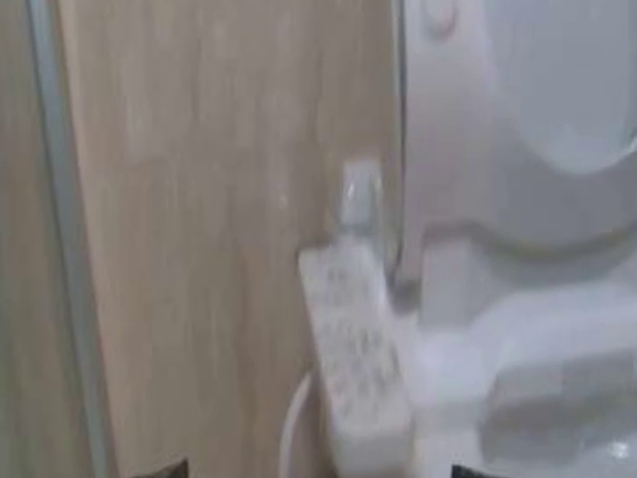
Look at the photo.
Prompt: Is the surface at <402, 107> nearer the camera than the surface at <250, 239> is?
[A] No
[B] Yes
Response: B

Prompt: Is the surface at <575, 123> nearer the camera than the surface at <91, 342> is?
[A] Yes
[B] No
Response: A

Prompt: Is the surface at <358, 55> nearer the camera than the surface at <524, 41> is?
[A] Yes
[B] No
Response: B

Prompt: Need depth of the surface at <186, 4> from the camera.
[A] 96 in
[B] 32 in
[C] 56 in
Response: B

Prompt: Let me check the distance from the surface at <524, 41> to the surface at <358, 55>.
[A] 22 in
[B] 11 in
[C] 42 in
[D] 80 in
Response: B

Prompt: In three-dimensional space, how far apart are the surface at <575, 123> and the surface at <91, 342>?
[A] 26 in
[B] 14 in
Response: A

